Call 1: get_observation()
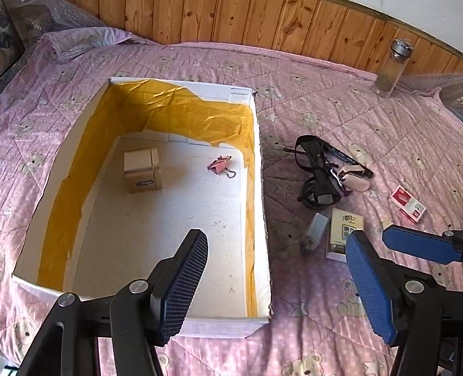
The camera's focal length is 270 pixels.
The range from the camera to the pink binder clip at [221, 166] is 42.0 cm.
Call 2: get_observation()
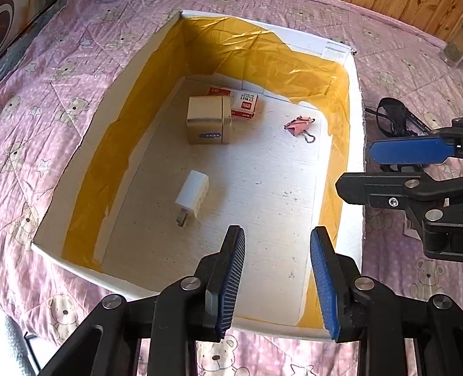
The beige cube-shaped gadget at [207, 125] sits 29.5 cm from the camera.
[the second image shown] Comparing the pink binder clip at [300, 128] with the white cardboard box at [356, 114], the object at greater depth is the pink binder clip.
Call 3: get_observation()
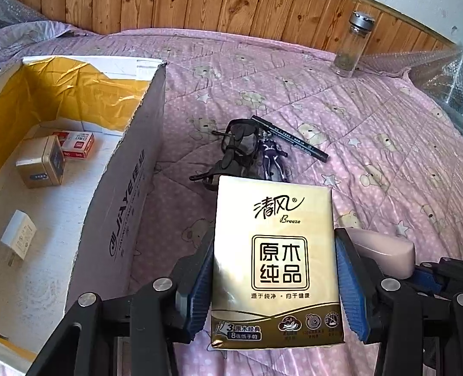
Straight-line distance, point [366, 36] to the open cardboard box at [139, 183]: 65.2 cm.
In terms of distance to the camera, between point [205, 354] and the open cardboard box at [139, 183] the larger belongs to the open cardboard box at [139, 183].
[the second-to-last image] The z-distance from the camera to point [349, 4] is 53.5 cm.
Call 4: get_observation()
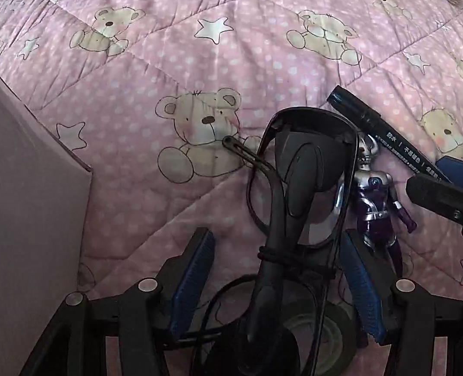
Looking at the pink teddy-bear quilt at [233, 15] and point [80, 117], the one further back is the pink teddy-bear quilt at [233, 15].
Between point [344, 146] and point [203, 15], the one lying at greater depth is point [203, 15].
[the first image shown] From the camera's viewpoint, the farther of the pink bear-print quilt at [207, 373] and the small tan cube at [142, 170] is the small tan cube.
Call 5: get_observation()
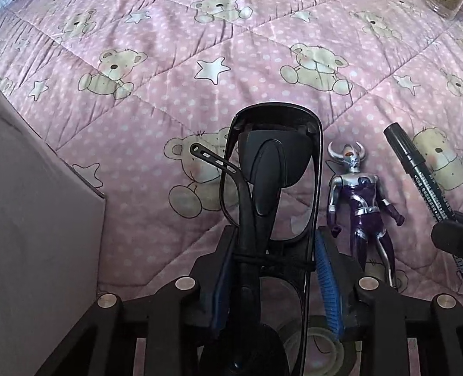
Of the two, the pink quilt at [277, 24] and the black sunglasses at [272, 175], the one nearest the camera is the black sunglasses.
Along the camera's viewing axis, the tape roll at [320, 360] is 11.6 cm out.
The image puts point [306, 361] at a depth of 11.8 cm.
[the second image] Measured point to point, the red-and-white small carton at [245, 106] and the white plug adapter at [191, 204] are 15.9 cm apart.
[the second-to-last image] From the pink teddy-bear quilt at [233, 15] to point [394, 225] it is 18.7 cm.
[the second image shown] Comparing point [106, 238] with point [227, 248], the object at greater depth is point [106, 238].
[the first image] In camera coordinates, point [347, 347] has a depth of 26.4 cm.
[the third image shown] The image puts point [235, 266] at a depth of 10.0 cm.
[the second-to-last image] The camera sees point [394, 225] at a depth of 13.0 cm.
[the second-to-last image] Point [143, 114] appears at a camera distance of 14.5 cm.
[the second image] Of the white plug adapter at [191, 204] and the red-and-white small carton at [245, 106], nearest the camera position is the white plug adapter.
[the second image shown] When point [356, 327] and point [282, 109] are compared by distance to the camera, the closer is point [356, 327].
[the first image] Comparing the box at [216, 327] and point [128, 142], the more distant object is point [128, 142].
